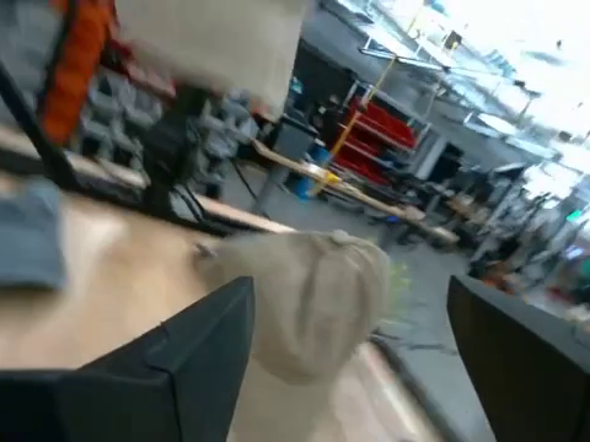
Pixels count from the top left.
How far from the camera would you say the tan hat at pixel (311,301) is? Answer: Somewhere near 32.5cm.
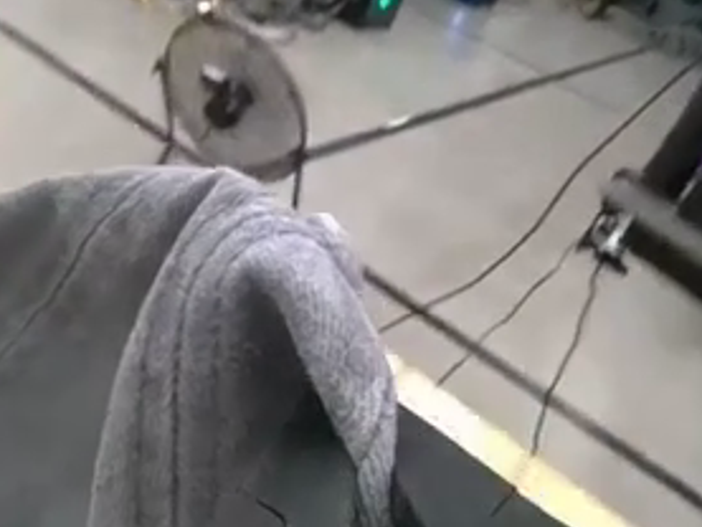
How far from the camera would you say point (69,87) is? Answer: Somewhere near 298.6cm.
